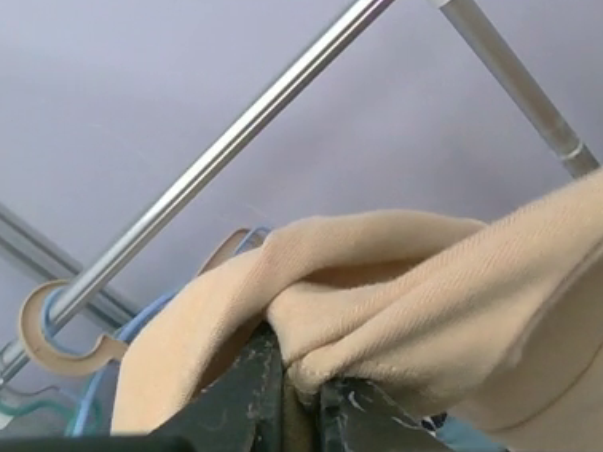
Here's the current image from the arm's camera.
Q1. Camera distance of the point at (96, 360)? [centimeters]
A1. 48.7 cm

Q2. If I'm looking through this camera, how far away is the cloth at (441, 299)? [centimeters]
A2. 10.9 cm

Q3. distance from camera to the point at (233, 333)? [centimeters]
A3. 11.9 cm

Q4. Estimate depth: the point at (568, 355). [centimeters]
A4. 15.3 cm

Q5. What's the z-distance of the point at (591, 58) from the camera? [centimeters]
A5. 62.7 cm

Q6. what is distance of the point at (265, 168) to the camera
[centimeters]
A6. 65.2 cm

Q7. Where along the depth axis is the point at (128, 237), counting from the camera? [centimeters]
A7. 44.8 cm

